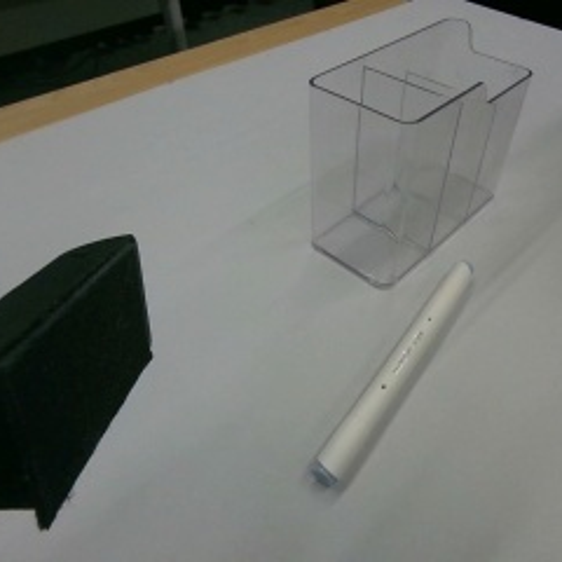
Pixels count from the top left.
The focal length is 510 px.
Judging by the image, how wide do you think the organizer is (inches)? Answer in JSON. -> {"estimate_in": 5.8}
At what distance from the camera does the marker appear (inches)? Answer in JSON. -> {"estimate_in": 8.0}
